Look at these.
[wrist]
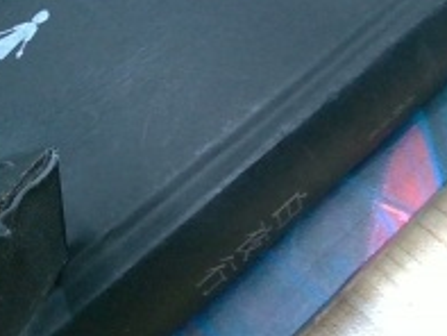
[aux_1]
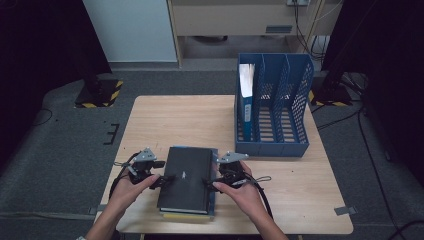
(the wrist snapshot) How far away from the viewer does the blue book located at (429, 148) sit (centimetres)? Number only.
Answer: 14.2
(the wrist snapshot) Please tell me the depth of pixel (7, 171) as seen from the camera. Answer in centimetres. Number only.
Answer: 7.8
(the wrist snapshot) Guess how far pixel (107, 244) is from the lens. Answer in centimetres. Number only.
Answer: 10.5
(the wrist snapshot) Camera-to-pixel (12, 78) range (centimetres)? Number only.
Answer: 13.2
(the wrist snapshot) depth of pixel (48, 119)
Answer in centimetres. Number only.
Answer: 11.4
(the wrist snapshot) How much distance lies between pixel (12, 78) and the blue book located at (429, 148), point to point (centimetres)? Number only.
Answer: 11.9
